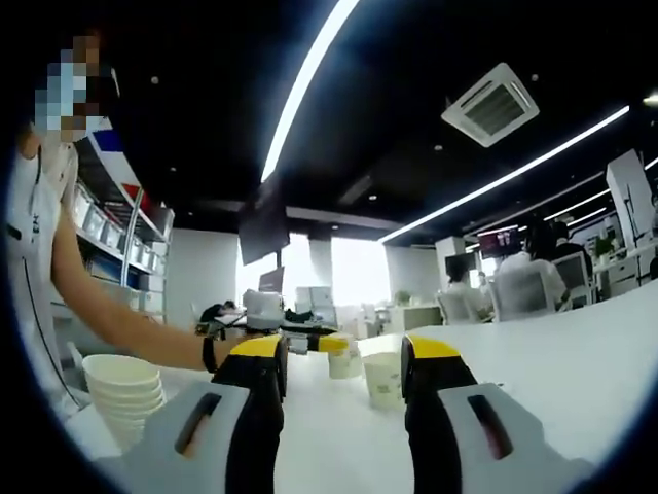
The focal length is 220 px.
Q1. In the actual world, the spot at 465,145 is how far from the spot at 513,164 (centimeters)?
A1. roughly 124.2 centimeters

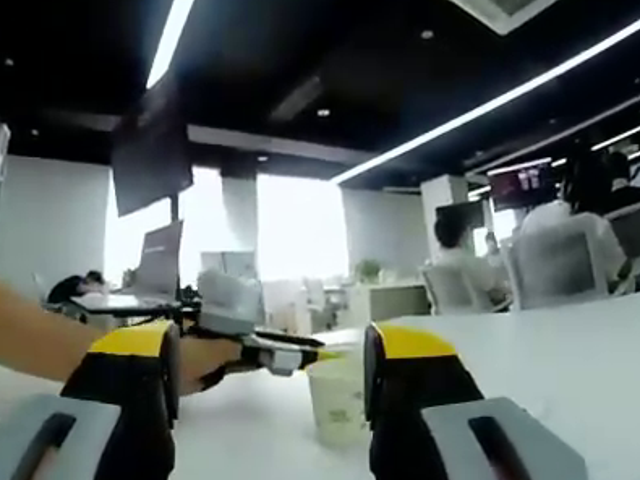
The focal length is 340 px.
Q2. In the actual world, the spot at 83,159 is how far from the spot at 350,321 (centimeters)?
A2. roughly 443.3 centimeters

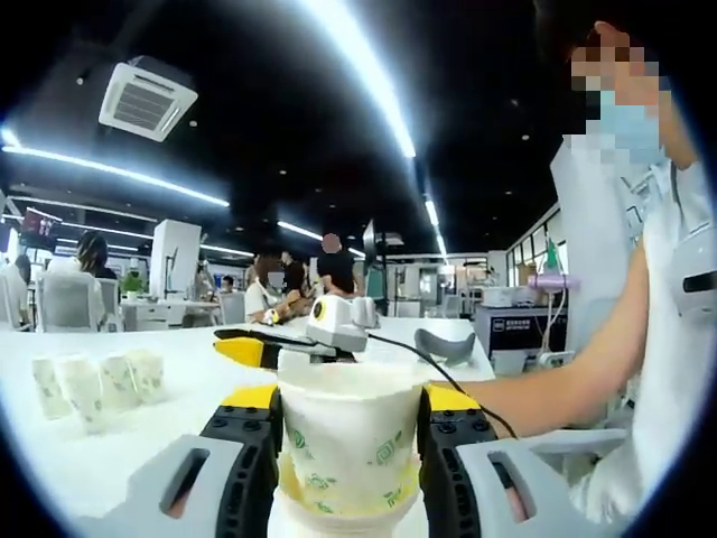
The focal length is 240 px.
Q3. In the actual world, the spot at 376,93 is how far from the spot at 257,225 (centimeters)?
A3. roughly 434.9 centimeters

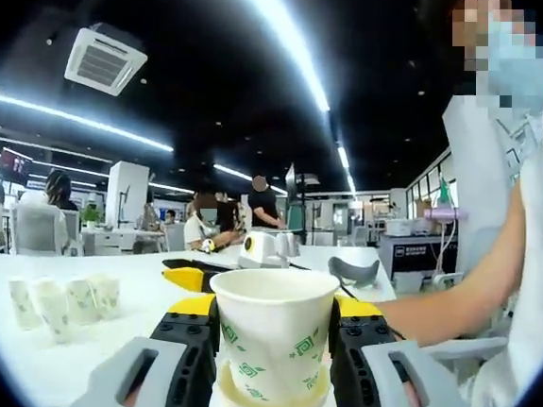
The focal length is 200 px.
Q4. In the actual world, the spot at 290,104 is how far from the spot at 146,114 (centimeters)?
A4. roughly 231.6 centimeters

